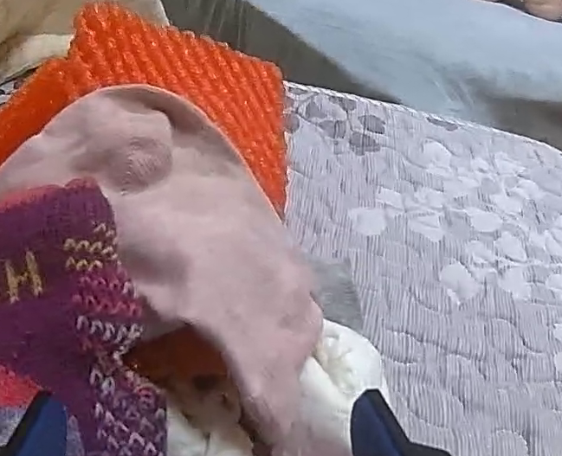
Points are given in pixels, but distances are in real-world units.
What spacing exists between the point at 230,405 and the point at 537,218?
0.248 metres

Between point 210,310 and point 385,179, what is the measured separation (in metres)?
0.224

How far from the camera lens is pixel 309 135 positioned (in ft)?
1.192

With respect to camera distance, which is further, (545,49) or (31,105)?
(545,49)

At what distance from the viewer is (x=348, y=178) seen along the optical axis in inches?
12.88

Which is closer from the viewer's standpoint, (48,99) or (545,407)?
(48,99)

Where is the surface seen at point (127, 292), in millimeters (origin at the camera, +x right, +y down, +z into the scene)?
(-39, 16, 131)

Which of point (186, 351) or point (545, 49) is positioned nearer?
point (186, 351)

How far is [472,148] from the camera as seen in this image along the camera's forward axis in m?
0.374

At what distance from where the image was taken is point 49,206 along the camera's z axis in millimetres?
130

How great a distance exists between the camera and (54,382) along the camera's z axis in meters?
0.125

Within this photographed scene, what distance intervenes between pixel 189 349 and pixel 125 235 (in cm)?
3.6

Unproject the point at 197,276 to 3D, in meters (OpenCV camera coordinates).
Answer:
(-0.021, 0.012, 0.134)

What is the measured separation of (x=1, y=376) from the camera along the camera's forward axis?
126 millimetres

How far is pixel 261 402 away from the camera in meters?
0.132

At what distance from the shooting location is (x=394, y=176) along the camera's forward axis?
1.097 ft

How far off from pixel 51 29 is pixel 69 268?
1.521 ft
